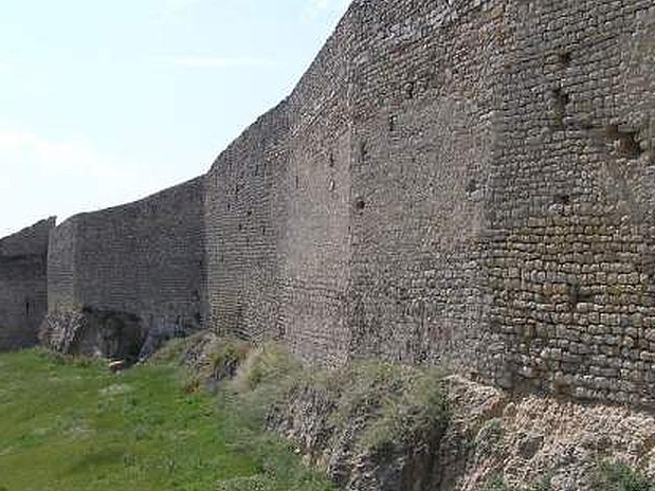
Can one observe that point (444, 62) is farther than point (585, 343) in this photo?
Yes

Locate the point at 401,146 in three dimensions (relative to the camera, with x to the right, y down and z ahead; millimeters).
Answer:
(967, -1293, 12571)

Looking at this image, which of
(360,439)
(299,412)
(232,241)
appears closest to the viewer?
(360,439)

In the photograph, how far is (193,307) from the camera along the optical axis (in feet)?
87.1

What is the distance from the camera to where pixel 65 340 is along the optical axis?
32883 millimetres

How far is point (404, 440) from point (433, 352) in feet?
4.82

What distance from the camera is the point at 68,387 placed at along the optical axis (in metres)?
24.3

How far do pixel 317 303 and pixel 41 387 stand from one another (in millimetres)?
12571

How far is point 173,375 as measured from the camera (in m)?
22.9

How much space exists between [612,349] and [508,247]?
5.75 feet

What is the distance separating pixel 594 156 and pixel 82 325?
2596 centimetres

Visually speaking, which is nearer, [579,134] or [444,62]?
[579,134]

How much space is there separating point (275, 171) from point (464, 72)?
31.8 feet

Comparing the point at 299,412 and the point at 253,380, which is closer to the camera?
the point at 299,412

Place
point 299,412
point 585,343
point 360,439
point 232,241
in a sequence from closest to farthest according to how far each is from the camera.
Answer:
point 585,343, point 360,439, point 299,412, point 232,241

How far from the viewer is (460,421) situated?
980cm

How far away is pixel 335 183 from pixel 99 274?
1879cm

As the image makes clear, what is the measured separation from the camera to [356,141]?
13.9m

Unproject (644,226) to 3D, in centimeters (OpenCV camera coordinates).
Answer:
(260, -15, 792)

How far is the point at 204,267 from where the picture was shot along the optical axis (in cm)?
2592

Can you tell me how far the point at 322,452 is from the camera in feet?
39.7

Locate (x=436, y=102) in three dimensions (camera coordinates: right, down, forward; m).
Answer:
(1.30, -1.72, 11.55)

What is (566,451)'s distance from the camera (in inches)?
325
